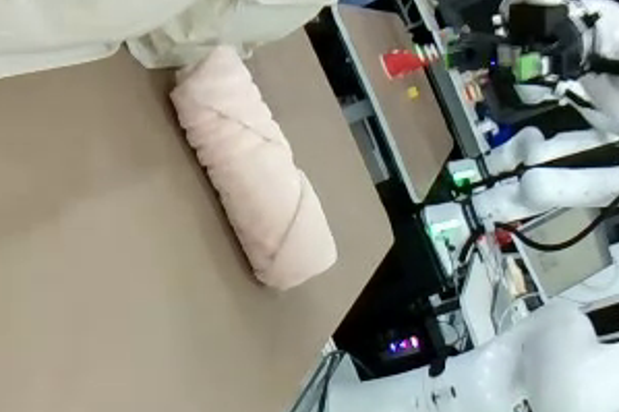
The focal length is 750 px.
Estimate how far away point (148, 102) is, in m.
0.604
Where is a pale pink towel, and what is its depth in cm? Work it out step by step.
Position in the image: (274, 210)
Opposite edges: (201, 63), (307, 278)
Span in pixels = √((307 - 201)² + (278 - 63)²) = 240 px
Physical span ≈ 20.7 cm
Depth = focal length × physical span / span in pixels = 750 × 20.7 / 240 = 64.7 cm
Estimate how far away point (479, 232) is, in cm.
208.8
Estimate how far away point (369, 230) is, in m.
1.060
